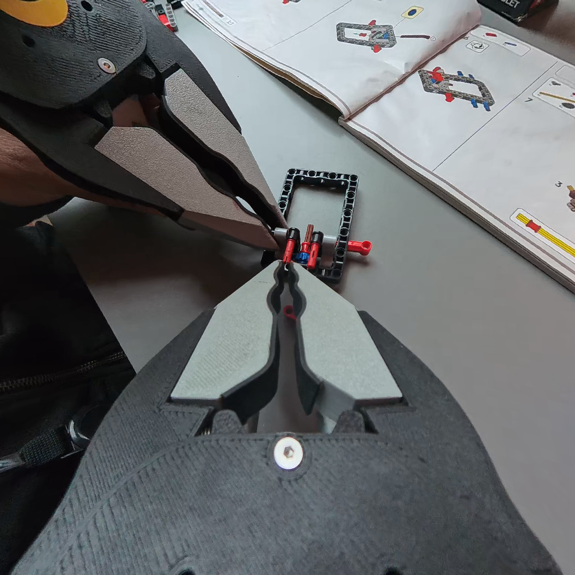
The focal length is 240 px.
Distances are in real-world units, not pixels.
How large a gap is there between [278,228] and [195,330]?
0.300 feet

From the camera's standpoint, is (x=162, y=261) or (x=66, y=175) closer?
(x=66, y=175)

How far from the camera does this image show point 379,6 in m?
0.25

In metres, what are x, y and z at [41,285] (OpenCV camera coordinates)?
(-0.194, -0.002, 0.190)

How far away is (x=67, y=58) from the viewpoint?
0.09 m

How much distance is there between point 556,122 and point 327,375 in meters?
0.29

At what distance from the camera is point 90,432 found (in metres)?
0.14

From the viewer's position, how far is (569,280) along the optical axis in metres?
0.15

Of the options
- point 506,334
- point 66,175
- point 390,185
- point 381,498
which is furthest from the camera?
point 390,185

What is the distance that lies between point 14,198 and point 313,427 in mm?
214

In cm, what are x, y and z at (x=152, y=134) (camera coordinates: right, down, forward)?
(-6.3, -7.1, 11.3)

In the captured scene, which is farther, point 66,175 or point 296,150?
point 296,150

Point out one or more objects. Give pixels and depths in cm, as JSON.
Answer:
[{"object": "zip", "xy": [61, 374], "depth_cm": 17.0}]

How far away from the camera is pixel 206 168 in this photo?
144 millimetres

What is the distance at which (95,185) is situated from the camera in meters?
0.10

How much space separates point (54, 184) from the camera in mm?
132

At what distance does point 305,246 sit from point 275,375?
0.10 metres

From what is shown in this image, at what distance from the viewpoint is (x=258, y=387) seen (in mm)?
69
